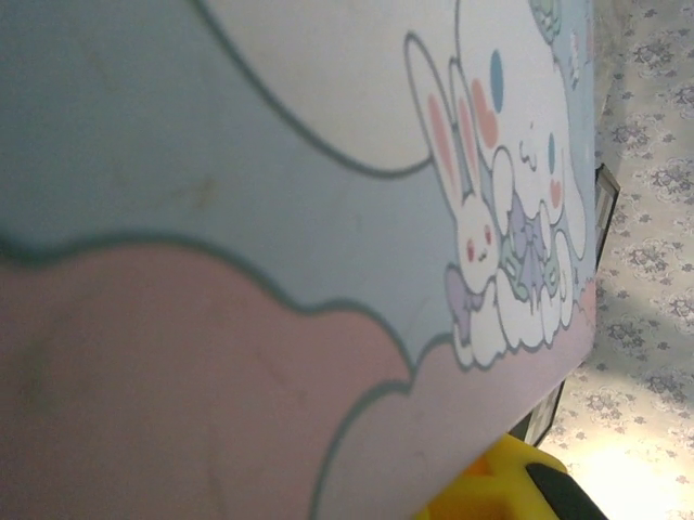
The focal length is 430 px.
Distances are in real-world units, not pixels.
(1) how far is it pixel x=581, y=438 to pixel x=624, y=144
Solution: 453 mm.
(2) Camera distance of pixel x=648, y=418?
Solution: 602 mm.
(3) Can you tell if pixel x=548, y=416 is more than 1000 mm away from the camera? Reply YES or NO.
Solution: NO.
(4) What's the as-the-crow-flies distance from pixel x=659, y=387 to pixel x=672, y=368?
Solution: 32 mm.
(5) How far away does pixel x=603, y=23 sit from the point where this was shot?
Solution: 456 mm.
